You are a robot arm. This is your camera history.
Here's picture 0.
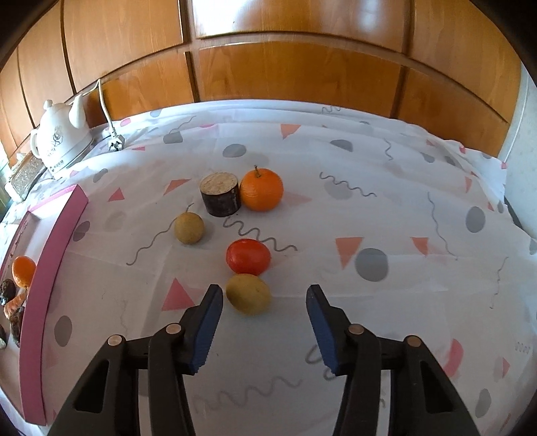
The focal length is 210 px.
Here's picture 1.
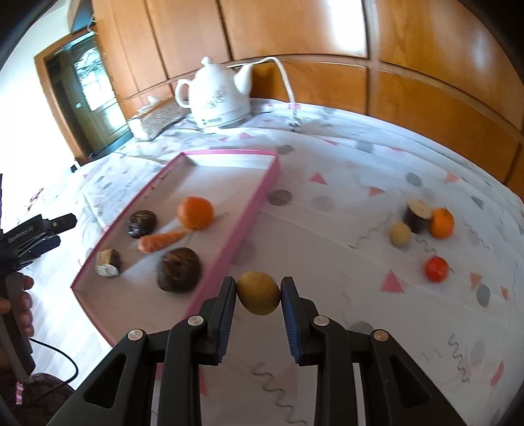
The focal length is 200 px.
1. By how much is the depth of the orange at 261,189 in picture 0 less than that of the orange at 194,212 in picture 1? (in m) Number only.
0.039
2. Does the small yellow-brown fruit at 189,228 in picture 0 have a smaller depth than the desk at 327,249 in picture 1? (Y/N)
Y.
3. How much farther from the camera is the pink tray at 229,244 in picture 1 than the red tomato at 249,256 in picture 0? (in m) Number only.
0.050
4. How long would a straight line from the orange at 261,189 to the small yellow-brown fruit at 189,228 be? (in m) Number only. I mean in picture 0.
0.067
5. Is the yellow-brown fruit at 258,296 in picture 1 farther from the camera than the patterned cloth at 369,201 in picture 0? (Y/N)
N.
